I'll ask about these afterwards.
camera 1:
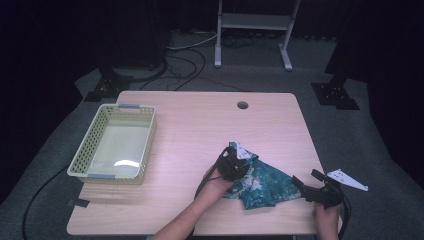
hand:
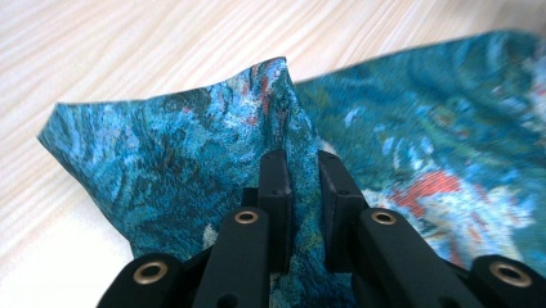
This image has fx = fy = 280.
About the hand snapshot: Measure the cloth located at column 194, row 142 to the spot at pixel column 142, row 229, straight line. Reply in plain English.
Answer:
39 mm or so.
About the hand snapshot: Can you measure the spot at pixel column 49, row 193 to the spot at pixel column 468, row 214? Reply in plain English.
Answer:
Close to 199 mm.
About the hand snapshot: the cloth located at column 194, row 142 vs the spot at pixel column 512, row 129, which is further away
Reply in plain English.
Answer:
The spot at pixel column 512, row 129 is the more distant one.
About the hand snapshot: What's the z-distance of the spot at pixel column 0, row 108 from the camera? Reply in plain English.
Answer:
The spot at pixel column 0, row 108 sits about 180 mm away.
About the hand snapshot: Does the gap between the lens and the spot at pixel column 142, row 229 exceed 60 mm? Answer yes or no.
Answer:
yes
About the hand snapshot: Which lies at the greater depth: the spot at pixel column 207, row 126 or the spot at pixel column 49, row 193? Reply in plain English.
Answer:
I'd go with the spot at pixel column 49, row 193.
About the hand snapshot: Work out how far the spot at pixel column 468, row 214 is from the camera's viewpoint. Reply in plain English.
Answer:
It's 102 mm away.
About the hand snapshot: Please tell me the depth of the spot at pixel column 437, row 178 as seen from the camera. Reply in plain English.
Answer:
I'd estimate 109 mm.
